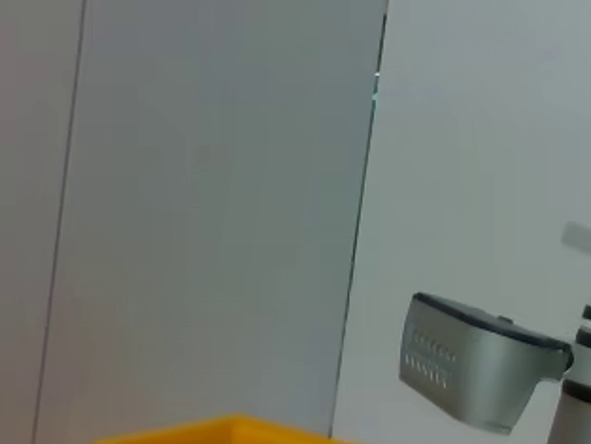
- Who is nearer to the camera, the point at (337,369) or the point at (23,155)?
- the point at (23,155)
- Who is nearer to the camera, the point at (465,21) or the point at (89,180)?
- the point at (89,180)
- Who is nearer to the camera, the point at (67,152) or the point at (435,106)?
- the point at (67,152)
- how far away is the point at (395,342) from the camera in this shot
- 102.0 cm
